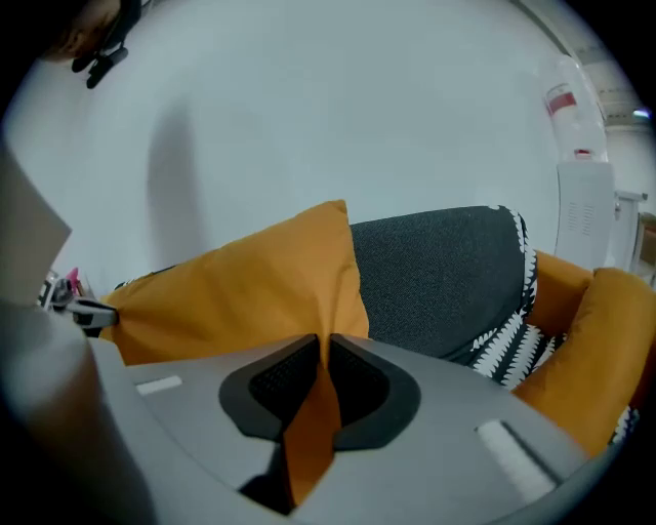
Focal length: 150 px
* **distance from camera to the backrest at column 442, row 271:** 24.8 centimeters
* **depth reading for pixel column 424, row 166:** 26.7 centimeters
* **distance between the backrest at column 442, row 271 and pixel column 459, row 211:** 13.9 centimeters
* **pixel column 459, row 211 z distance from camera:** 26.0 centimeters
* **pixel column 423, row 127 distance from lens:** 23.9 centimeters
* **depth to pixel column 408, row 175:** 27.5 centimeters
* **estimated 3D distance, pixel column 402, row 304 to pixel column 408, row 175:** 25.6 centimeters
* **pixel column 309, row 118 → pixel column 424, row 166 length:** 25.8 centimeters
